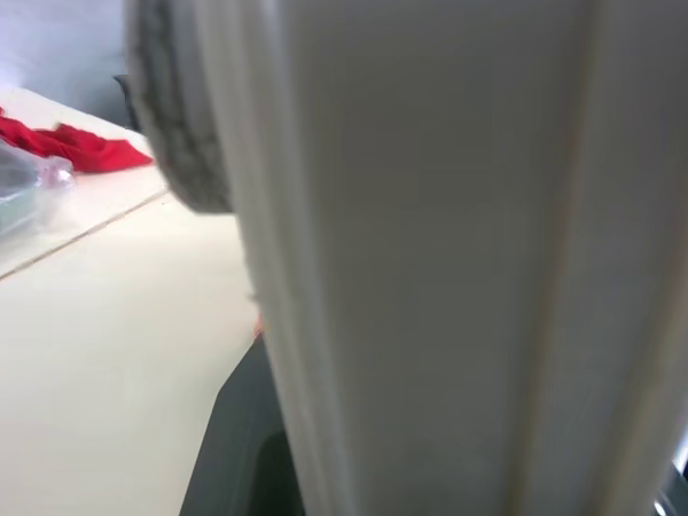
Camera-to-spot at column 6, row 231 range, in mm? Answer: 370 millimetres
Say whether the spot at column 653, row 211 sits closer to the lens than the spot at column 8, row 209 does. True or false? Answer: true
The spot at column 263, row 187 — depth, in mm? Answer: 46 millimetres
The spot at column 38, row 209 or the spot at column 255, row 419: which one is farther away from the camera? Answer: the spot at column 38, row 209
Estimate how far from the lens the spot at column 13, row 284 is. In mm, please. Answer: 330 millimetres
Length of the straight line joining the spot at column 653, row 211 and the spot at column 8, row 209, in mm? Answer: 464 millimetres
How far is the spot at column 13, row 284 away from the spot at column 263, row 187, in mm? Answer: 371 millimetres
